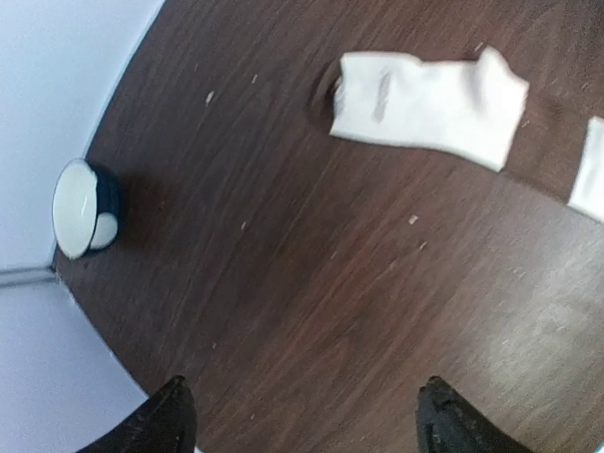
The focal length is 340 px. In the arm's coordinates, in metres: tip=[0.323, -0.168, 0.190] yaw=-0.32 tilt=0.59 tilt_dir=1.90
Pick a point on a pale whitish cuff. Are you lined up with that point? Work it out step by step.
Pale whitish cuff: pixel (461, 109)
Where the gripper would land: (391, 296)
Error right in the image ≈ 0.061 m
Error up in the image ≈ 0.149 m
Image right, in the arm's axes = (cos(yaw), sin(yaw)) = (cos(-0.32), sin(-0.32)) = (0.949, -0.315)
Image up, in the arm's axes = (-sin(yaw), cos(yaw)) = (0.315, 0.949)
Move = error right × image right + error up × image up = 0.061 × (0.949, -0.315) + 0.149 × (0.315, 0.949) = (0.105, 0.122) m
Target = tip + move = (0.323, -0.168) + (0.105, 0.122) = (0.428, -0.046) m
Distance to move = √(0.105² + 0.122²) = 0.161 m
Lined up (within 0.02 m)? 0.161 ≥ 0.02, so no
